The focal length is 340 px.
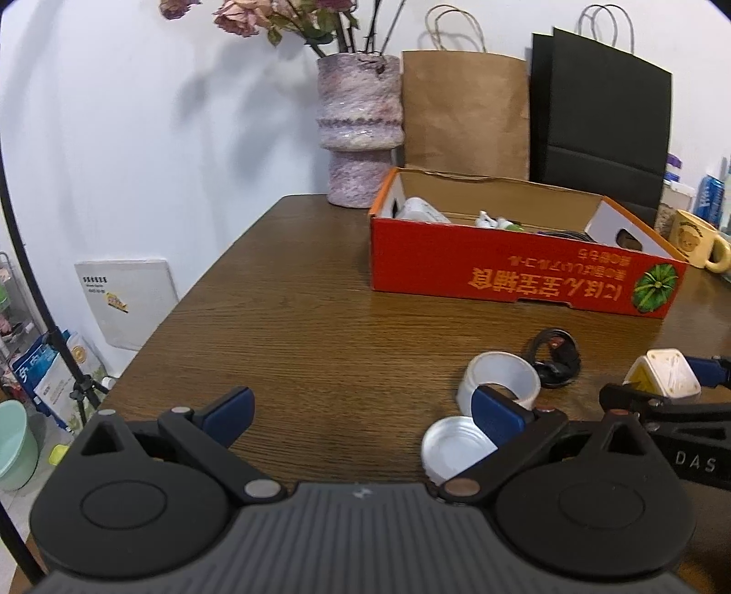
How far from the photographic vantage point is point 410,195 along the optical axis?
1.570 feet

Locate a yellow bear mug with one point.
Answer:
[695, 238]

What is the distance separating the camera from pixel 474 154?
48.5cm

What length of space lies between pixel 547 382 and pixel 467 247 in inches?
4.97

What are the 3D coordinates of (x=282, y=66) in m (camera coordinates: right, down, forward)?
(-0.148, -0.433, 0.498)

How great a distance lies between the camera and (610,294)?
266mm

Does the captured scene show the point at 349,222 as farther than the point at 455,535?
Yes

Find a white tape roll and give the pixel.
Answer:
(500, 382)

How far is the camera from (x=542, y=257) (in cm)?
26.2

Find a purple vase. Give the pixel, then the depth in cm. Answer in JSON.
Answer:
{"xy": [359, 124], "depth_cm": 43.6}

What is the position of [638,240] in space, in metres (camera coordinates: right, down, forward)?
(0.344, -0.081, 0.318)

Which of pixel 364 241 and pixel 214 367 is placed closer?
pixel 214 367

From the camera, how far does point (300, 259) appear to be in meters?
0.374

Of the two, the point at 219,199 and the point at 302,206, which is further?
the point at 219,199

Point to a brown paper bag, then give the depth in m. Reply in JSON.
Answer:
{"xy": [466, 105], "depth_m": 0.454}

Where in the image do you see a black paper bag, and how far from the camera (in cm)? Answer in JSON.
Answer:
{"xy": [603, 114], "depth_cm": 37.5}

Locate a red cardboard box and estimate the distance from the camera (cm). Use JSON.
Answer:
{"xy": [516, 274], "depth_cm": 27.6}

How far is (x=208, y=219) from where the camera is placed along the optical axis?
26.92 inches

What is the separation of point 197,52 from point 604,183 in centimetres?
78.8

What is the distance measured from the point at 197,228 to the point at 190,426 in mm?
731

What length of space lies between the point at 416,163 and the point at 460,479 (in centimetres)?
54.4

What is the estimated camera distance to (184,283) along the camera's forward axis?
78.9 centimetres

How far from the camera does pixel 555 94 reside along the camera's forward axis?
0.379 m
